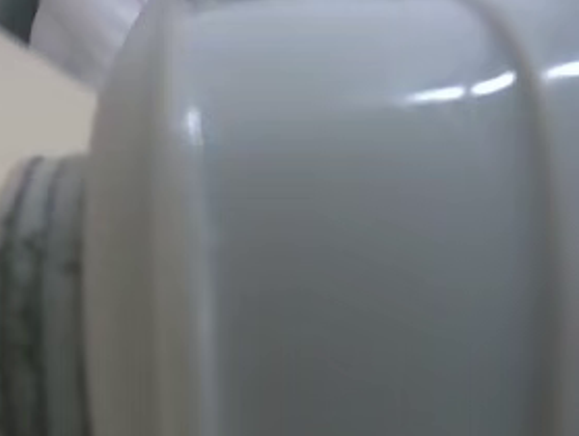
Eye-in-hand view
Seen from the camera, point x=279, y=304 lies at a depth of 4.9 cm.
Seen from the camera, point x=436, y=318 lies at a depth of 5.1 cm.
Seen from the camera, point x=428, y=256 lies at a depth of 5.2 cm.
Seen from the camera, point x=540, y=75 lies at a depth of 5.9 cm.
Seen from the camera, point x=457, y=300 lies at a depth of 5.2 cm.
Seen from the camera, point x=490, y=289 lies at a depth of 5.2 cm.
